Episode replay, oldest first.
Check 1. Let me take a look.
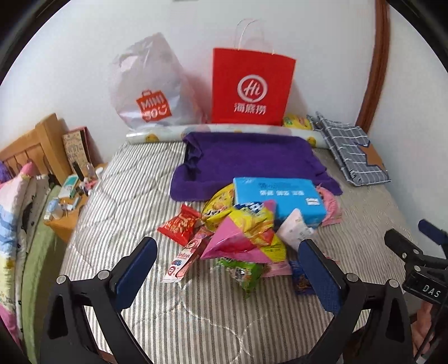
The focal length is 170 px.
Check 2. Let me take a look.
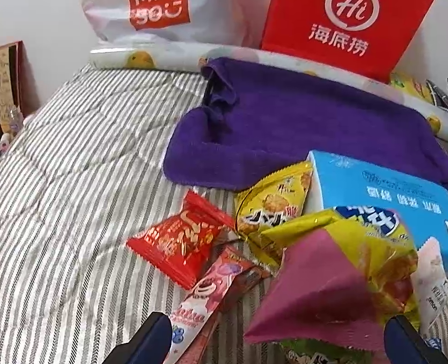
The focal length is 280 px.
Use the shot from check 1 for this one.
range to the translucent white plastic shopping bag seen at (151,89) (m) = 0.365
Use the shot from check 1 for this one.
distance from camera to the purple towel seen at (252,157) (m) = 0.439
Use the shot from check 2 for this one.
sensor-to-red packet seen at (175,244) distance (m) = 0.183
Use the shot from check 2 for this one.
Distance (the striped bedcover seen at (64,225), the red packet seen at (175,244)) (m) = 0.107
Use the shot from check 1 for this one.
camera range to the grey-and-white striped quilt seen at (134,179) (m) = 0.362
